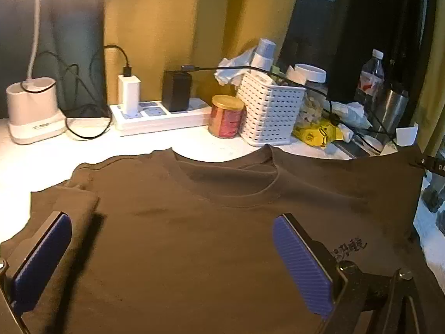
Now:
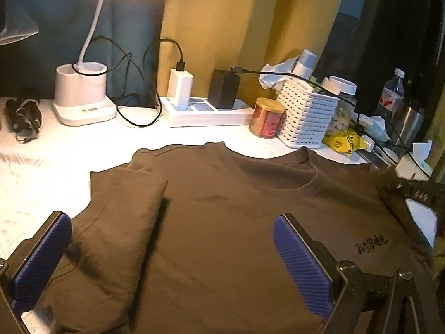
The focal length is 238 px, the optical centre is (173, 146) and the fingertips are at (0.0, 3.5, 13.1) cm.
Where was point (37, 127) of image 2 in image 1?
out of view
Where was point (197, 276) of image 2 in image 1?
[125, 298]
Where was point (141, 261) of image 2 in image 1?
[63, 282]
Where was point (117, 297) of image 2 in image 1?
[39, 316]
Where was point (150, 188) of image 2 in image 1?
[79, 206]
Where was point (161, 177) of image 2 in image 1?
[92, 195]
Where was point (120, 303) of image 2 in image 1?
[41, 322]
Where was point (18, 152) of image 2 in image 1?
out of view
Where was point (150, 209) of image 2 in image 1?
[77, 229]
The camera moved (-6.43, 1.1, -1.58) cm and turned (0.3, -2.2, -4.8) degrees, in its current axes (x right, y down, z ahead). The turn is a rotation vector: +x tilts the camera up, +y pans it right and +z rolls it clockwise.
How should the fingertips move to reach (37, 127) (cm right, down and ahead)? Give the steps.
Match in image 1: out of view, so can't triangulate
Depth ≈ 29.2 cm
Right of the camera ≈ -18.9 cm
Down from the camera ≈ -2.7 cm
Offset = (right, down, depth) - fingertips = (-18.9, -2.7, 29.2) - (0.0, 3.5, 13.1) = (-18.9, -6.2, 16.1) cm
If I closed now, would that point be between the fingertips? no
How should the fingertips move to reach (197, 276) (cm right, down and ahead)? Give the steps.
Match in image 1: (125, 298)
Lens distortion: too large to triangulate
Depth ≈ 18.2 cm
Right of the camera ≈ 2.1 cm
Down from the camera ≈ 11.2 cm
Offset = (right, down, depth) - fingertips = (2.1, 11.2, 18.2) - (0.0, 3.5, 13.1) = (2.1, 7.7, 5.1) cm
If I closed now, would that point be between the fingertips? no
